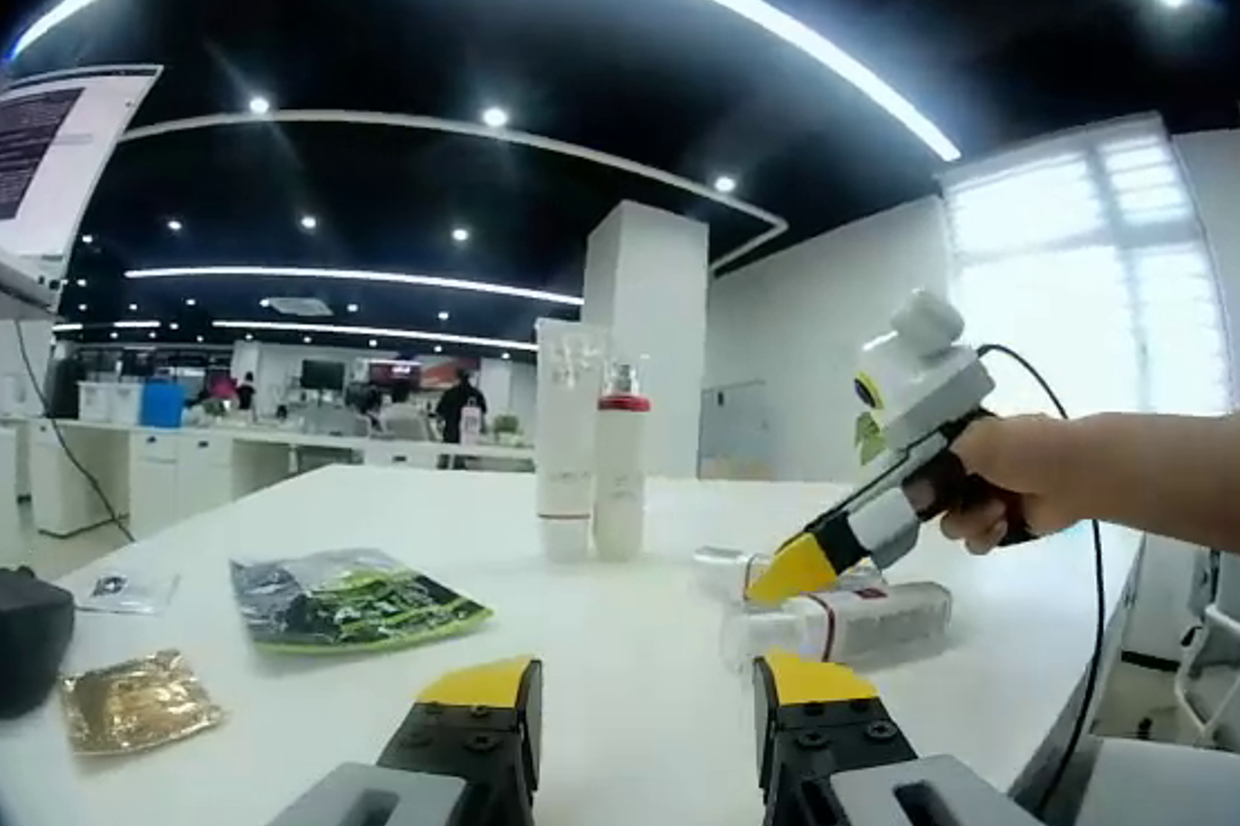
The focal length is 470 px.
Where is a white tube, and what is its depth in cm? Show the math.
Pixel: (571, 345)
Opposite edges: (535, 439), (594, 440)
Apparent span = √((594 − 535)² + (440 − 439)²) = 59 px
Real span ≈ 4.5 cm
Distance from the camera = focal length × real span ÷ apparent span = 470 × 4.5 ÷ 59 = 35.8 cm
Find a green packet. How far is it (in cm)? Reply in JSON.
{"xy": [334, 601], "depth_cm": 18.9}
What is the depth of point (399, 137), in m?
2.301
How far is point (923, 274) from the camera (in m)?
2.364
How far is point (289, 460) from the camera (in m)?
2.428
